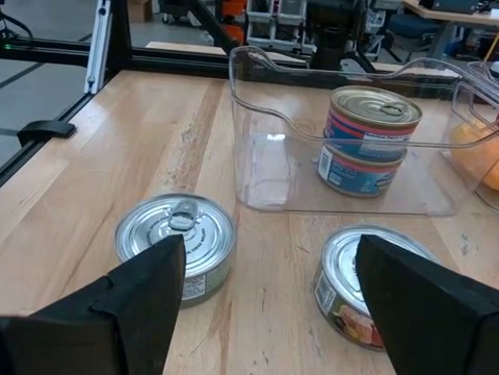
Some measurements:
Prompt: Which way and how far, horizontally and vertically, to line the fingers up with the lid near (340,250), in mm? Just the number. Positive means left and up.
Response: -67, -76

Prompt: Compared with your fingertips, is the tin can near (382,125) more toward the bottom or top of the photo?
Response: top

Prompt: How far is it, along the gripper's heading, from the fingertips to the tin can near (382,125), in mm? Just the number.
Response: 244

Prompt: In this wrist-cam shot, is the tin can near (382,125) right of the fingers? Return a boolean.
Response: true

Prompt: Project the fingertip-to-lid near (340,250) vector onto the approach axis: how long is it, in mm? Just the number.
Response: 125

